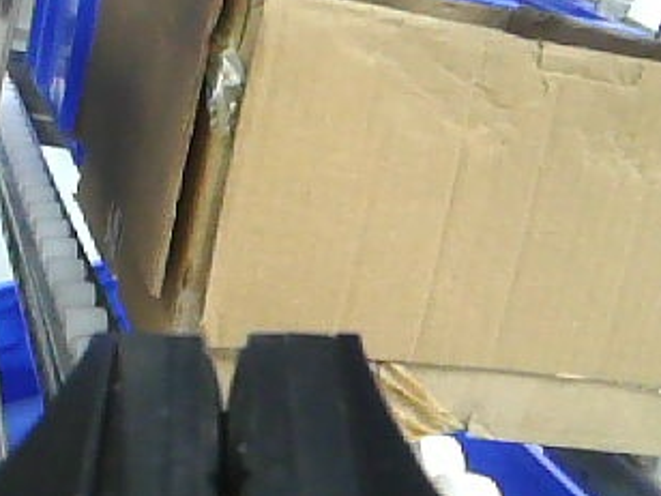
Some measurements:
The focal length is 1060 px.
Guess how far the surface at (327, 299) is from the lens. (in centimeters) The surface at (327, 299) sits about 46.3cm away.
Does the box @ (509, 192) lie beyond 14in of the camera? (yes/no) Yes.
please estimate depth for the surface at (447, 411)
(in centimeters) Somewhere near 51.5cm.
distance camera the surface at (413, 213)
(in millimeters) Its depth is about 467mm.
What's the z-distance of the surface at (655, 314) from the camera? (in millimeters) Depth: 542mm.
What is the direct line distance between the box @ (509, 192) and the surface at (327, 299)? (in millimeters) The distance is about 96mm.
